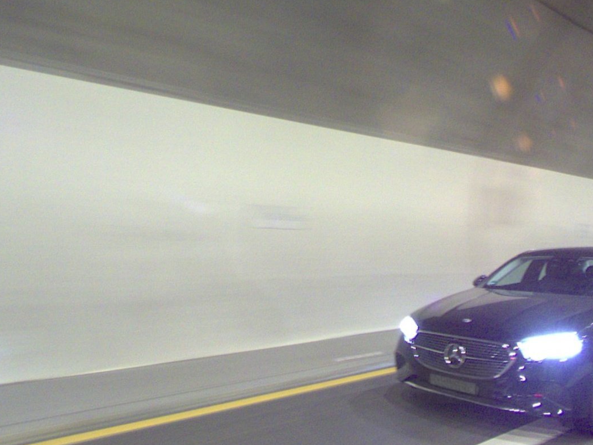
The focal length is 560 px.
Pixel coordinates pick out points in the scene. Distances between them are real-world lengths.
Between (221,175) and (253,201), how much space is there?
1.93 feet

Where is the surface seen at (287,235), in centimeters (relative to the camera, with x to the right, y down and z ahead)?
(-12, 18, 791)

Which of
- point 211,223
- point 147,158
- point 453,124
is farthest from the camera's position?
point 453,124

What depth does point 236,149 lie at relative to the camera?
7370 millimetres

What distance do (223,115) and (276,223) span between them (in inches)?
63.1

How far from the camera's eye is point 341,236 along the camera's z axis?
28.3ft

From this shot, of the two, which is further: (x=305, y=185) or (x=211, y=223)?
(x=305, y=185)

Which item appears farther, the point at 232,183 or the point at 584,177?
the point at 584,177

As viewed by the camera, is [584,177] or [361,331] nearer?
[361,331]

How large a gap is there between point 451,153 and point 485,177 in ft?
4.28

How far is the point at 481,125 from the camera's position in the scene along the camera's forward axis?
34.4 feet

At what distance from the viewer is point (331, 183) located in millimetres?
8470

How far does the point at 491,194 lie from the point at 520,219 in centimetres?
132

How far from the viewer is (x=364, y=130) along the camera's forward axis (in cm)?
872

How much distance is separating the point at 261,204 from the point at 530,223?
24.1 ft

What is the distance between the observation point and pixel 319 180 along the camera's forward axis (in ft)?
27.4

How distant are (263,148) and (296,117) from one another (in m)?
0.68

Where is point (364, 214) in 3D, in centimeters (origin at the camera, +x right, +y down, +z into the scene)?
(108, -13, 900)

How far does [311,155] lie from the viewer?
26.8 feet

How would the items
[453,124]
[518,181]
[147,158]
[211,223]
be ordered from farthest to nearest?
[518,181]
[453,124]
[211,223]
[147,158]

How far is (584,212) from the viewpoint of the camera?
1411 centimetres

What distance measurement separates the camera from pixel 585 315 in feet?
14.1

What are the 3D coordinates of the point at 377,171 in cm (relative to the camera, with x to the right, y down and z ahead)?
(130, -80, 910)
